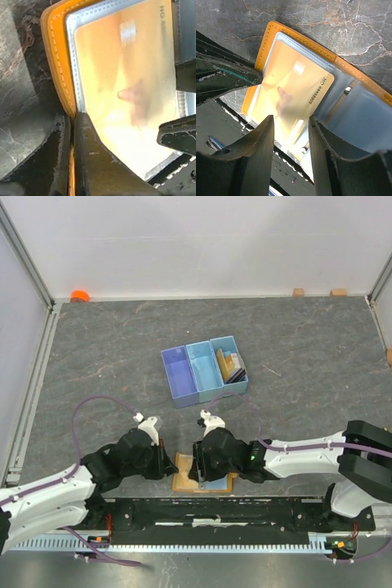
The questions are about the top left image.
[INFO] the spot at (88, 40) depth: 14 centimetres
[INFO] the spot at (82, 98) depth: 15 centimetres
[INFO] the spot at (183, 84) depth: 18 centimetres
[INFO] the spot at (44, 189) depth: 8 centimetres
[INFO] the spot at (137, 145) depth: 18 centimetres
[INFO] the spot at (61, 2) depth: 13 centimetres
